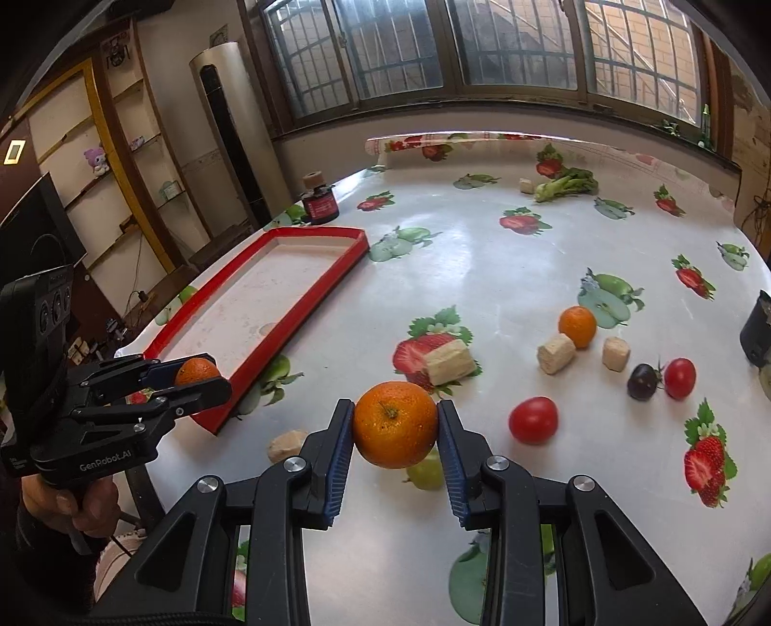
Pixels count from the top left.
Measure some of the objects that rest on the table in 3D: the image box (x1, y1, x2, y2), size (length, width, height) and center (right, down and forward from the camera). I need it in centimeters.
red tomato: [508, 396, 558, 444], [3.0, 2.5, 2.6], [9.5, 7.2, 16.7] cm
beige food chunk: [602, 337, 631, 372], [2.3, 2.2, 1.9], [18.5, 3.2, 18.7] cm
beige food chunk: [537, 333, 576, 375], [2.9, 2.1, 2.4], [13.2, 3.3, 20.0] cm
beige food chunk: [424, 339, 477, 386], [3.5, 2.2, 2.5], [4.8, 4.0, 21.8] cm

